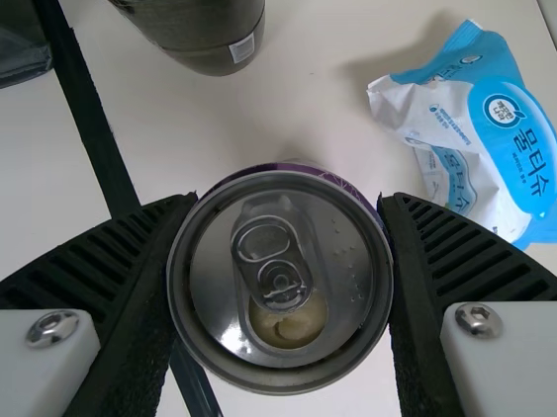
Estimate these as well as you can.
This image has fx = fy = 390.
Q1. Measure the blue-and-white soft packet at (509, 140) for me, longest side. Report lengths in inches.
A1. 5.4 in.

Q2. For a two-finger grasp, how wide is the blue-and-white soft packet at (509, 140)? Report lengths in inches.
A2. 3.2 in.

